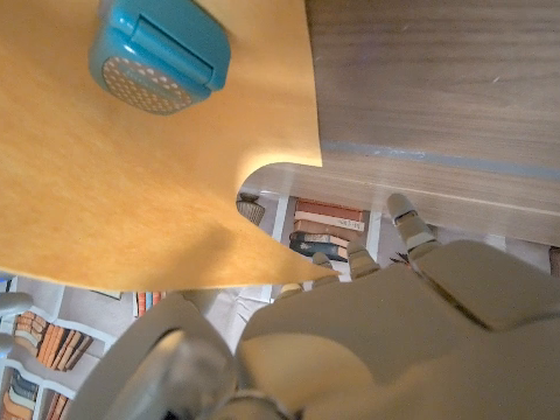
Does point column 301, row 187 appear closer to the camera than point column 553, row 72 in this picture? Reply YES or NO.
NO
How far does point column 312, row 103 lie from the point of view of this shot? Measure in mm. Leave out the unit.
169
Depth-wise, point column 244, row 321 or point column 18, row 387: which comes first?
point column 244, row 321
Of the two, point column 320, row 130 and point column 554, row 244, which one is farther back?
point column 554, row 244
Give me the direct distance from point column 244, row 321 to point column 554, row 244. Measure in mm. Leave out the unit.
476
